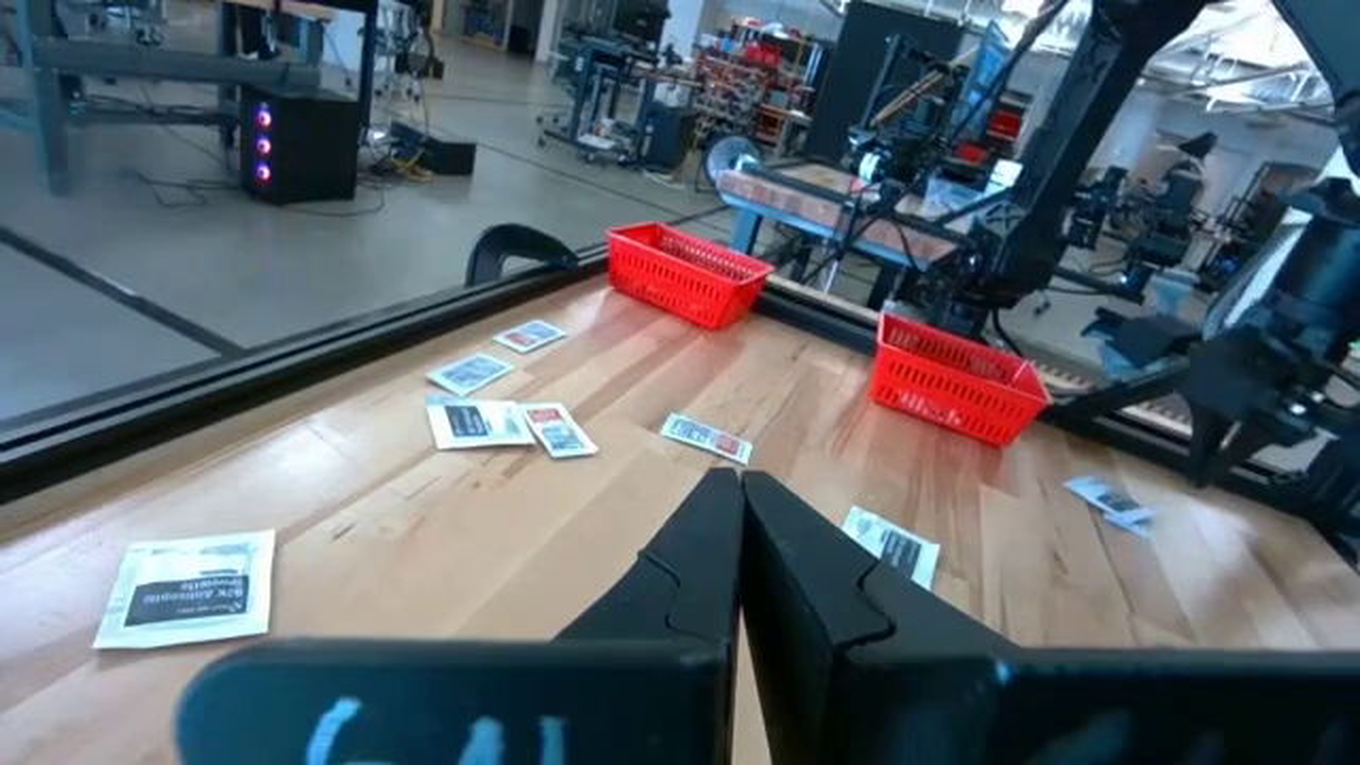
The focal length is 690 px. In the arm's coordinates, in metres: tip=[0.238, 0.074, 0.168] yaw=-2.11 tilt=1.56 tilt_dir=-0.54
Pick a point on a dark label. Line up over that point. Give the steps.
Dark label: pixel (192, 598)
Going straight down, the gripper lands: below the picture
Offset right in the picture ≈ -0.164 m
Offset up in the picture ≈ 0.114 m
Picture right, in the arm's axes = (cos(yaw), sin(yaw)) = (cos(-2.11), sin(-2.11)) = (-0.513, -0.858)
Picture up, in the arm's axes = (-sin(yaw), cos(yaw)) = (0.858, -0.513)
Move = offset right × picture right + offset up × picture up = -0.164 × (-0.513, -0.858) + 0.114 × (0.858, -0.513) = (0.182, 0.082) m
Goal = tip + move = (0.238, 0.074) + (0.182, 0.082) = (0.420, 0.156) m
Length of the move = √(0.182² + 0.082²) = 0.200 m
Lined up already (within 0.02 m)? 0.200 ≥ 0.02, so no
